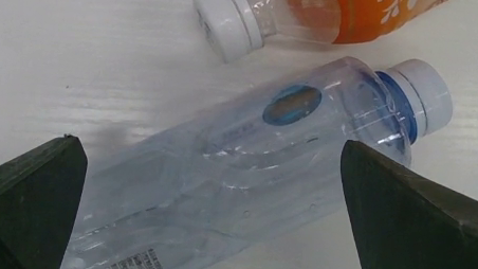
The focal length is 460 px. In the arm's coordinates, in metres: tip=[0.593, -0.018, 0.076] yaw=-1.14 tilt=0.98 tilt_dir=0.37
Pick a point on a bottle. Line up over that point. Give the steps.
Bottle: at (230, 180)
Going straight down, the gripper lands at: (208, 146)
Offset right in the image ≈ 0.008 m
Offset up in the image ≈ -0.013 m
Image right, in the arm's axes = (cos(yaw), sin(yaw)) = (cos(-1.14), sin(-1.14)) = (0.418, -0.909)
Image up, in the arm's axes = (-sin(yaw), cos(yaw)) = (0.909, 0.418)
Move = offset right × image right + offset up × image up = 0.008 × (0.418, -0.909) + (-0.013) × (0.909, 0.418) = (-0.008, -0.013) m
New position = tip + move = (0.593, -0.018) + (-0.008, -0.013) = (0.585, -0.031) m
Distance to move = √((-0.008)² + (-0.013)²) = 0.015 m
Lined up before moving (within 0.02 m)? 0.015 < 0.02, so yes
